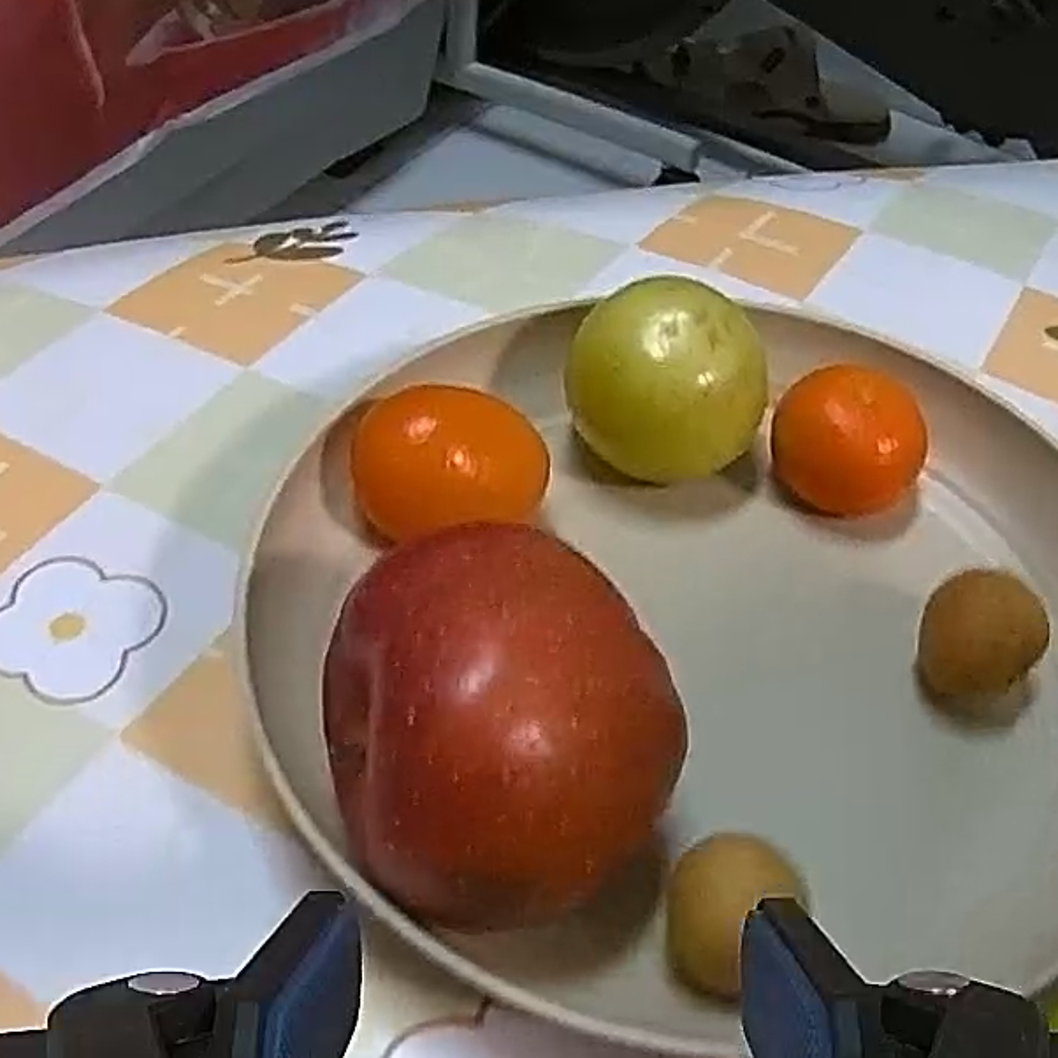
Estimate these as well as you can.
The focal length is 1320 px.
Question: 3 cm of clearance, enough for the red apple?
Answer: Nope.

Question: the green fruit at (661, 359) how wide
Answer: 4.7 cm.

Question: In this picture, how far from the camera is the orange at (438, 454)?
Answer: 27.4 cm.

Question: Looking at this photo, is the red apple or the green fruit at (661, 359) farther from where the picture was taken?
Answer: The green fruit.

